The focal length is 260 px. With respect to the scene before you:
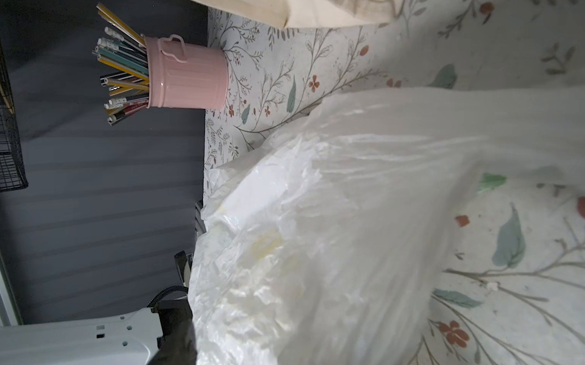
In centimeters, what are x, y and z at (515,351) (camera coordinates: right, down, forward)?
(11.6, 8.3, 14.3)

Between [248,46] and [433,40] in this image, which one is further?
[248,46]

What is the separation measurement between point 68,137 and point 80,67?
0.383 feet

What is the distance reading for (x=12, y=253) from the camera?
0.439 metres

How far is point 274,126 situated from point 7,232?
1.724 ft

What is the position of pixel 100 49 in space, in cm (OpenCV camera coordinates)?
(-21.9, -14.1, 28.0)

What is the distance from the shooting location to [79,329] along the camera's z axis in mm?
255

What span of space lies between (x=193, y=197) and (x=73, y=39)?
0.350 meters

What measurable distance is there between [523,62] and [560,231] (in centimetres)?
7.6

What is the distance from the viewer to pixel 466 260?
15.8 centimetres

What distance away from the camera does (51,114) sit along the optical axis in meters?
0.409

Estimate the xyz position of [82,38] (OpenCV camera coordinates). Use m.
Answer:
(-0.342, -0.220, 0.400)

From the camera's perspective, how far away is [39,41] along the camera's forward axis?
371mm

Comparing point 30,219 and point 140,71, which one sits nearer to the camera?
point 140,71

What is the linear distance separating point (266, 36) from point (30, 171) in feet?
1.522

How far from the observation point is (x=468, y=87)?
15.0 centimetres

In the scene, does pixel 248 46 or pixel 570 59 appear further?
pixel 248 46

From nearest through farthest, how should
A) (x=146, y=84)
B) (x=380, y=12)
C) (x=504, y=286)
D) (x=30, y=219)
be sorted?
(x=504, y=286), (x=380, y=12), (x=146, y=84), (x=30, y=219)

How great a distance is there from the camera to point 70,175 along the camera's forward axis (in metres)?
0.454

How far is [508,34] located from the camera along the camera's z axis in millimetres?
136

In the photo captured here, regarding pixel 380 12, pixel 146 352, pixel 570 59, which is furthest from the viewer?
pixel 146 352

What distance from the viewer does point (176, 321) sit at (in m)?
0.315

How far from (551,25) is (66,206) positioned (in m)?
0.658
